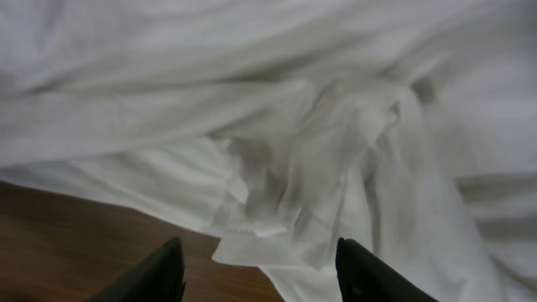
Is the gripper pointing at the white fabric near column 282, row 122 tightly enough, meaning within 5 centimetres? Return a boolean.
true
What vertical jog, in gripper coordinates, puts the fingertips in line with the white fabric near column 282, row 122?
2.1 centimetres up
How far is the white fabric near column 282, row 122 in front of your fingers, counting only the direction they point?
7.6 centimetres
